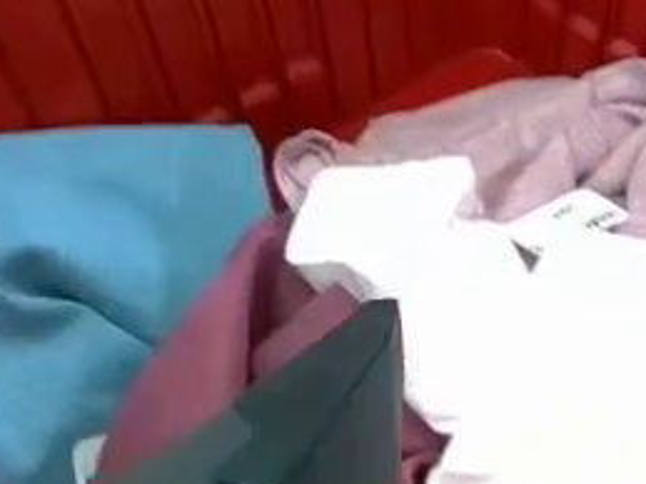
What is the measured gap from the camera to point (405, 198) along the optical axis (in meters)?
0.363

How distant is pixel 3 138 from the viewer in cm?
37.1

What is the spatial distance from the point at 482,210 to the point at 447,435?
138 mm

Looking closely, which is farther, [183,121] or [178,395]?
[183,121]

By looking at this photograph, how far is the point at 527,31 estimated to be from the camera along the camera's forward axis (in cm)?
50.9

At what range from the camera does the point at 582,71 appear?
484mm

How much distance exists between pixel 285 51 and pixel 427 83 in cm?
11.5

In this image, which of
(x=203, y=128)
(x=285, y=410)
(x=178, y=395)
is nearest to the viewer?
(x=285, y=410)

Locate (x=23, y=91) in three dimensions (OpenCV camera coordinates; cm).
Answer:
(-12.8, -6.6, 37.5)

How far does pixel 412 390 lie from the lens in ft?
0.966

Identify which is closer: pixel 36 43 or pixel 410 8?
pixel 36 43

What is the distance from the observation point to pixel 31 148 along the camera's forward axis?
372 mm

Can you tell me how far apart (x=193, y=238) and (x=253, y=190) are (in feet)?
0.129

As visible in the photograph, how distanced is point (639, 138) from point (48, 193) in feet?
0.913

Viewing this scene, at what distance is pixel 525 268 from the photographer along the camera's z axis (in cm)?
32.6

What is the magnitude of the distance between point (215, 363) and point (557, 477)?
13.4cm

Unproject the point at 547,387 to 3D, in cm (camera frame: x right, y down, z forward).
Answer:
(7.8, 5.1, 27.7)

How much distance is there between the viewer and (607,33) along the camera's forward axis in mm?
451

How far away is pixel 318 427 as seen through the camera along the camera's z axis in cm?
7.4

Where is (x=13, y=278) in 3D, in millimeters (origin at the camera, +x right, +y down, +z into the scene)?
(-118, 14, 341)

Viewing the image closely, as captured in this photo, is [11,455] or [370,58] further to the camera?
[370,58]

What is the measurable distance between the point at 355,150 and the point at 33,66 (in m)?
0.171

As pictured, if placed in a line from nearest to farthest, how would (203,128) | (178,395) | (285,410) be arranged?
(285,410)
(178,395)
(203,128)
